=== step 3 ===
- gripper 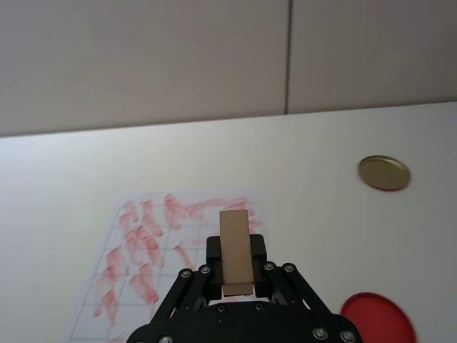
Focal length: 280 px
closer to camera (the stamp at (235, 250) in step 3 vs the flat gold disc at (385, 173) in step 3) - the stamp
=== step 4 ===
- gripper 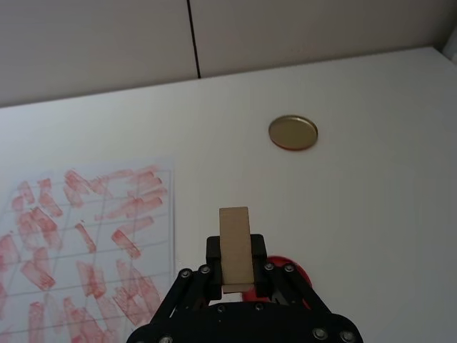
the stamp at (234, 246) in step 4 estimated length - 5 cm
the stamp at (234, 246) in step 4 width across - 2 cm
